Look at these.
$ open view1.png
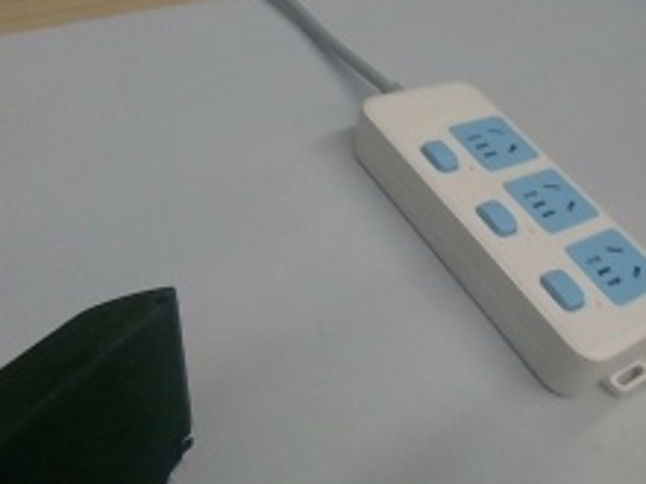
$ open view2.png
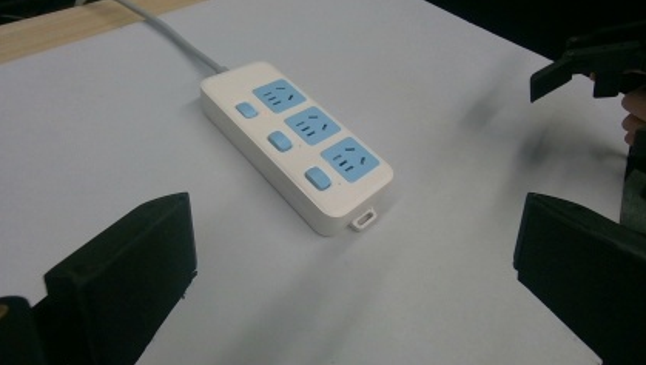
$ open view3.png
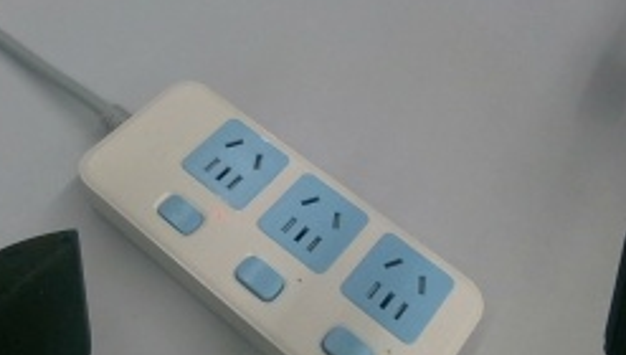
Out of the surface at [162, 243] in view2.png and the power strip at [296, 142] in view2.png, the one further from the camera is the power strip at [296, 142] in view2.png.
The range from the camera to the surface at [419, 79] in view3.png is 307 mm.
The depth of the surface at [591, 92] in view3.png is 317 mm.
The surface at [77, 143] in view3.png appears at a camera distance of 262 mm.
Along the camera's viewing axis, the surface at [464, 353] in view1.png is 247 mm out.
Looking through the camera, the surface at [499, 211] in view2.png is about 285 mm away.
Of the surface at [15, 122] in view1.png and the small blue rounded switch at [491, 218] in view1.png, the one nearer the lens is the small blue rounded switch at [491, 218] in view1.png.
